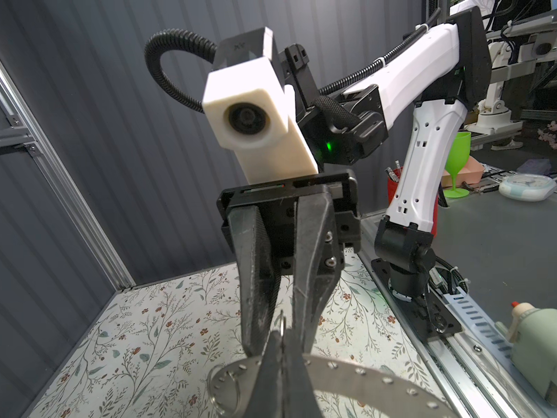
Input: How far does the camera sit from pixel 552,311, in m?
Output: 0.279 meters
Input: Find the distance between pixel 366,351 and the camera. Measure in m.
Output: 0.385 meters
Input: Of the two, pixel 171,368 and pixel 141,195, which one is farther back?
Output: pixel 141,195
